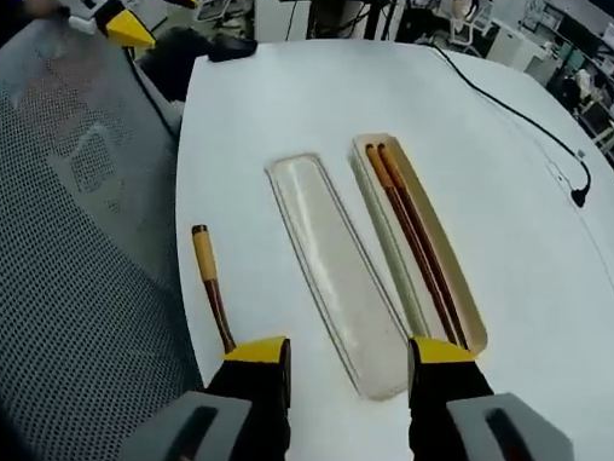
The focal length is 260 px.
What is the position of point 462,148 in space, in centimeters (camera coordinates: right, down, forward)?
(21.2, -11.6, 29.5)

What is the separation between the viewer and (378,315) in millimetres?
190

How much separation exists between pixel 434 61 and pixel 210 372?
0.694 meters

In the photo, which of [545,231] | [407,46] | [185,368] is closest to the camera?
[185,368]

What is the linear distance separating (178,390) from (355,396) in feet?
0.466

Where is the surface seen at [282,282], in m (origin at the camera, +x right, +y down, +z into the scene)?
(-0.020, 0.042, 0.203)

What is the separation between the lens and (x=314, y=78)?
1.176ft

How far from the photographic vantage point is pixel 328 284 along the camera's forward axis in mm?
202

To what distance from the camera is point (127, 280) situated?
0.175 m

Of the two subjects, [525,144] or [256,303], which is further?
[525,144]

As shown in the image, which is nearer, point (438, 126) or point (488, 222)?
point (488, 222)

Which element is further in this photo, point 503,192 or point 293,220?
point 503,192

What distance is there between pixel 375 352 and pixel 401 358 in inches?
0.88

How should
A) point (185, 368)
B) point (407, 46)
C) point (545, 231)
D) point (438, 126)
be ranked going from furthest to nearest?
point (407, 46) → point (438, 126) → point (545, 231) → point (185, 368)

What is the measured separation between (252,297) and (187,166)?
0.167 metres

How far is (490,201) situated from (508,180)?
7.1 cm

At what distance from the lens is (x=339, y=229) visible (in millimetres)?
227

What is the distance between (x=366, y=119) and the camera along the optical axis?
12.13 inches

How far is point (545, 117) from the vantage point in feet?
1.342

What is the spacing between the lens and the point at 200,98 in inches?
12.99

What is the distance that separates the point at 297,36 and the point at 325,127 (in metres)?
1.945

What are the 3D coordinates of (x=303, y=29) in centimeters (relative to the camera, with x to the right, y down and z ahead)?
(-8.7, -156.7, 155.9)

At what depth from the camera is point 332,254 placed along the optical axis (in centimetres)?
21.4
